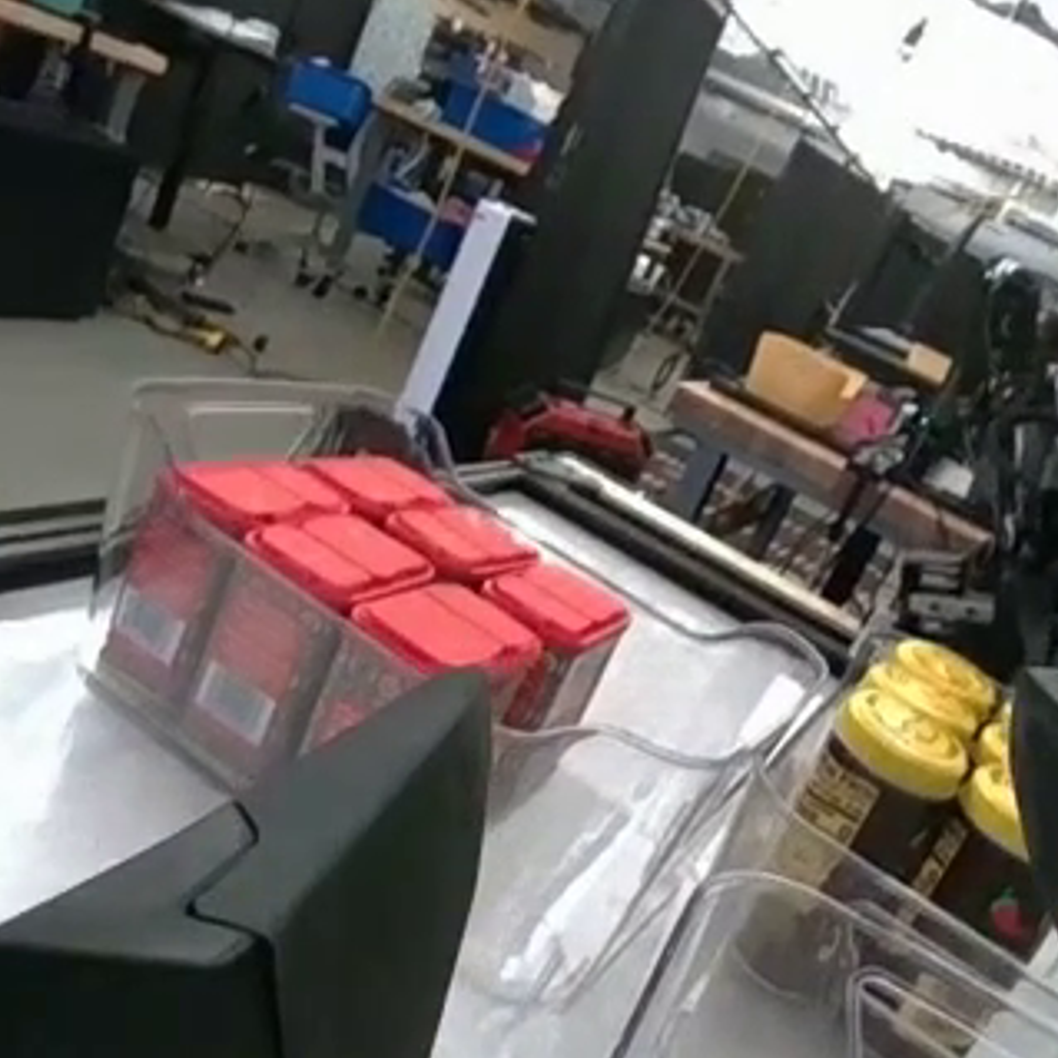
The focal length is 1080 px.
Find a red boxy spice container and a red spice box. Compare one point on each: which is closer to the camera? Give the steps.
Red boxy spice container: pixel (572, 611), depth ≈ 42.5 cm
Red spice box: pixel (217, 499), depth ≈ 37.6 cm
Comparison: 37.6 < 42.5
Closer: red spice box
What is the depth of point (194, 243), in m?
5.044
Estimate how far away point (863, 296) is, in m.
3.586
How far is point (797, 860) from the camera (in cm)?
39.2
